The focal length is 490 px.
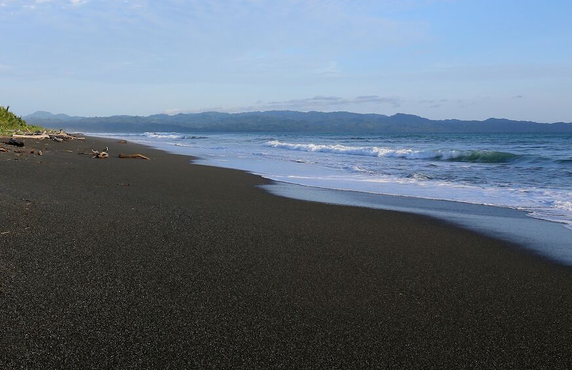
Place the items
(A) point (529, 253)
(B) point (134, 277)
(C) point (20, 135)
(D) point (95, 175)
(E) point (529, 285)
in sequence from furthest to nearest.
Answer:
1. (C) point (20, 135)
2. (D) point (95, 175)
3. (A) point (529, 253)
4. (E) point (529, 285)
5. (B) point (134, 277)

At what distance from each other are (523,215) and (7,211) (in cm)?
836

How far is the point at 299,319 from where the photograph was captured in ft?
11.6

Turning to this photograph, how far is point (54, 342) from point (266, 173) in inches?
515

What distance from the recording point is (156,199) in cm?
788

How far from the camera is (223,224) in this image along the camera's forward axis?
6348 mm

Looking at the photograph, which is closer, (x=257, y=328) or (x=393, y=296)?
(x=257, y=328)

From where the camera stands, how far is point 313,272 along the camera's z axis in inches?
184

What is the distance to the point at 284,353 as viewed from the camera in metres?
3.00

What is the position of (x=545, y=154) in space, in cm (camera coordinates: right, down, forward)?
(1486, -199, 3091)

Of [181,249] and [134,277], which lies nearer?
[134,277]

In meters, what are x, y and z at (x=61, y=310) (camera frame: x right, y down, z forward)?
(-1.50, 0.83, 3.21)

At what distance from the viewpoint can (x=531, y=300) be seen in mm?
4489

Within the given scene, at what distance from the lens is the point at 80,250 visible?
4.54 metres

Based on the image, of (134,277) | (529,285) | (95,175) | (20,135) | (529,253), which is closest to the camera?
(134,277)

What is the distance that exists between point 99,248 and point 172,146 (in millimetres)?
28591

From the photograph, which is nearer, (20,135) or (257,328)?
(257,328)

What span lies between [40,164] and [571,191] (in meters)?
13.2

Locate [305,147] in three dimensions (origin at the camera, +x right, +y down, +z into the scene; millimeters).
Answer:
(1218, -2708, 34807)

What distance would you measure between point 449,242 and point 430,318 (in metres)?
2.87

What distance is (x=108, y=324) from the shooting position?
309 centimetres

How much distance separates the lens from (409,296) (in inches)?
168

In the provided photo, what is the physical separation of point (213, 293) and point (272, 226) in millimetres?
2696
